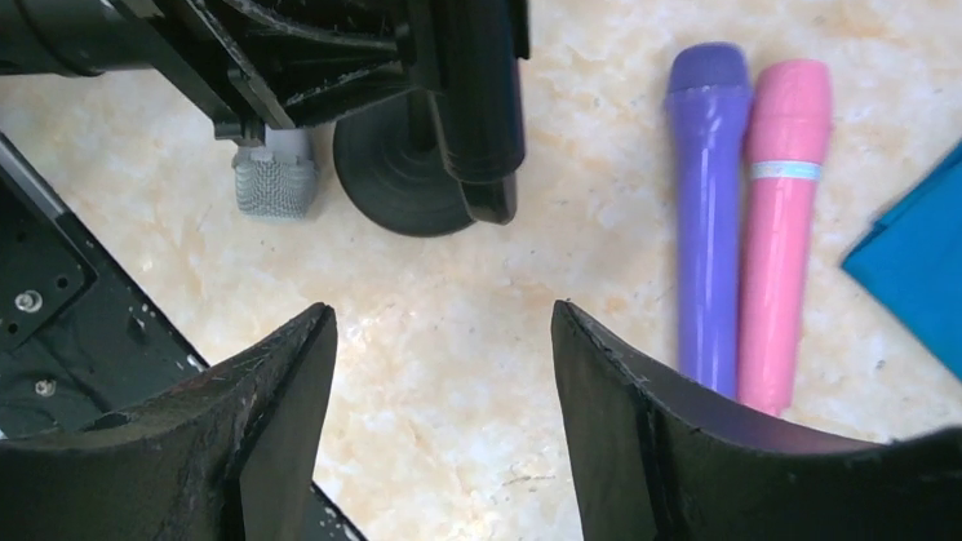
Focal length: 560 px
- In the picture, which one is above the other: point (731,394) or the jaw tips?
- The jaw tips
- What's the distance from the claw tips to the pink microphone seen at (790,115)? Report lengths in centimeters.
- Around 27 cm
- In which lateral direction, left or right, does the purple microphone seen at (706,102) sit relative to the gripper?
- Right
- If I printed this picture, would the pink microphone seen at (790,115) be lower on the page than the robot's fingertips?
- No
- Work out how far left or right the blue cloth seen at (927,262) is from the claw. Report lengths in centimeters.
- Right by 29 cm
